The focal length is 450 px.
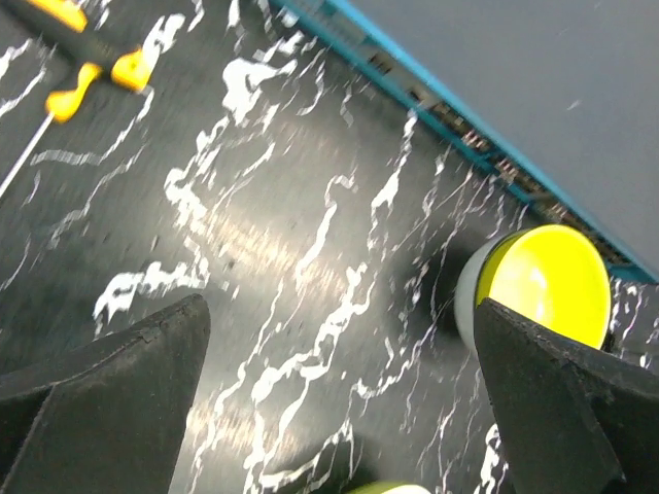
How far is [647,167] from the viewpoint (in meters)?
0.400

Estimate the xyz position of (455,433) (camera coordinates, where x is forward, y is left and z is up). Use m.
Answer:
(0.359, -0.104, -0.153)

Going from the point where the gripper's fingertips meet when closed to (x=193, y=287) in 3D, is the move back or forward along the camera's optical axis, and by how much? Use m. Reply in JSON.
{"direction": "forward", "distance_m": 0.125}

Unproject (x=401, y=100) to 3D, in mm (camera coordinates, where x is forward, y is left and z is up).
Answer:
(333, -54, 110)

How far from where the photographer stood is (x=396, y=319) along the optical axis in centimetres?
33.5

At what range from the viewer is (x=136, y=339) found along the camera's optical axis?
103 mm

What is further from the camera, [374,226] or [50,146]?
[374,226]

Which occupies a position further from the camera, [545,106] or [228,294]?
[545,106]

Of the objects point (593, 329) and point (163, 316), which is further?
point (593, 329)

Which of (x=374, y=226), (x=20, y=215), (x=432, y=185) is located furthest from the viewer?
(x=432, y=185)

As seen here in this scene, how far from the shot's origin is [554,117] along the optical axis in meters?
0.349

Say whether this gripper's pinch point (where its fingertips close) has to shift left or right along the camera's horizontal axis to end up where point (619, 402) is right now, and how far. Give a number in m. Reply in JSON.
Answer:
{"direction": "right", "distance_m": 0.042}

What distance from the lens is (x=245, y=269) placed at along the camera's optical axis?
288 millimetres

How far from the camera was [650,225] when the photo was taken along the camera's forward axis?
1.317 ft

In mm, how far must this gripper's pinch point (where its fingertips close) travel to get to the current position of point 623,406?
93

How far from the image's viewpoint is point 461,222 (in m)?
0.363

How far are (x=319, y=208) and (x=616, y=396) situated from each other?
0.252 meters

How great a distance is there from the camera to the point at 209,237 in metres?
0.279

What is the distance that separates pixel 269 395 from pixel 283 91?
202 millimetres

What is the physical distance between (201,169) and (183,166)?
10mm

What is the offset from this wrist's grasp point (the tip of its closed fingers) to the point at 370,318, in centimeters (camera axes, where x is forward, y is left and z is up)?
(17.7, -2.6, -3.3)

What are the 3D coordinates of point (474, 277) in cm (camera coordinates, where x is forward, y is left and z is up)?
(30.3, -10.0, -2.1)

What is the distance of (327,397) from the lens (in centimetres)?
31.1

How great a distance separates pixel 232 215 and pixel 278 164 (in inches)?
1.83

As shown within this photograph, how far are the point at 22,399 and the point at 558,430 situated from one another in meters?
0.095

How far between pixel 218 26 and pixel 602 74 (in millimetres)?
320

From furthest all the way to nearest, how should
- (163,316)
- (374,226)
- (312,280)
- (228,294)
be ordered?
(374,226) > (312,280) > (228,294) > (163,316)
